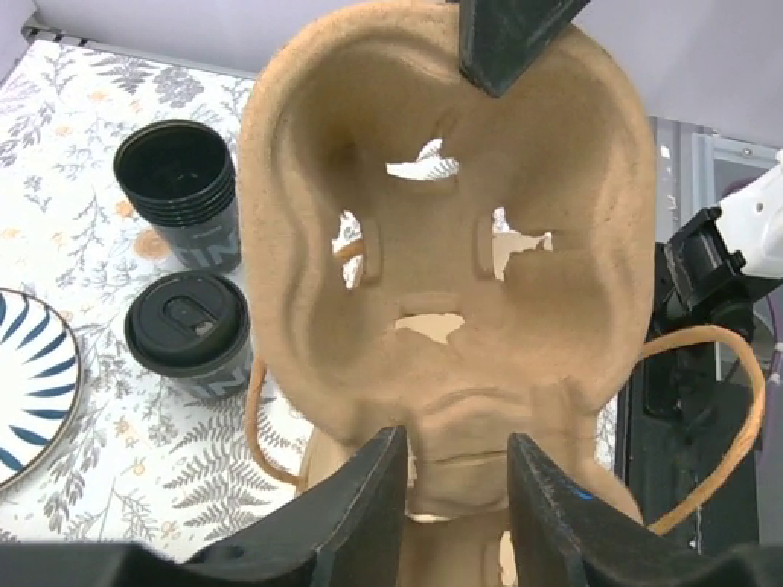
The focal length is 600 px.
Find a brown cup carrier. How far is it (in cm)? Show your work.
Position in the image: (366, 87)
Opposite edges: (267, 366), (632, 366)
Span in pixels = 632 - 267 = 365 px
Real span ~ 9.4 cm
Distance from the camera = focal length * real span / span in pixels = 600 * 9.4 / 365 = 15.5 cm
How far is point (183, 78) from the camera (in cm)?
68.4
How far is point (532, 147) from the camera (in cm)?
16.6
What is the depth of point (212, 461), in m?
0.501
